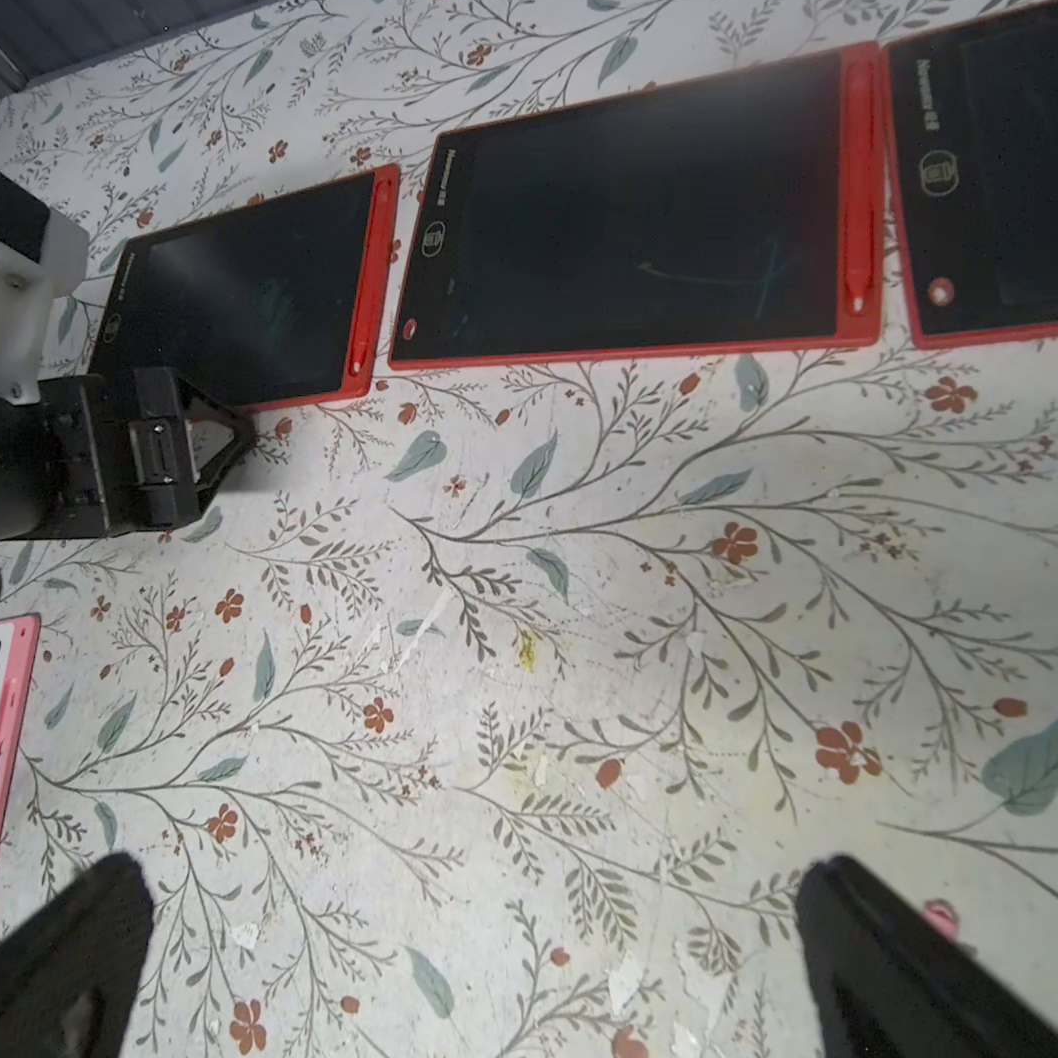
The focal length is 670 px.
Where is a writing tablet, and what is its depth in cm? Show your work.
Pixel: (664, 219)
Edge pixels: (419, 217), (884, 194)
Apparent size = √((884 − 419)² + (217 − 194)²) = 466 px
Actual size ≈ 22.0 cm
Distance = focal length × actual size ÷ apparent size = 670 × 22.0 ÷ 466 = 31.6 cm
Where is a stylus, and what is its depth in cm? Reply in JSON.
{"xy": [857, 99], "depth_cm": 29.0}
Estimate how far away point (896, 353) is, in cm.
25.5
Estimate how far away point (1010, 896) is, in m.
0.196
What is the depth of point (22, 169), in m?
0.579
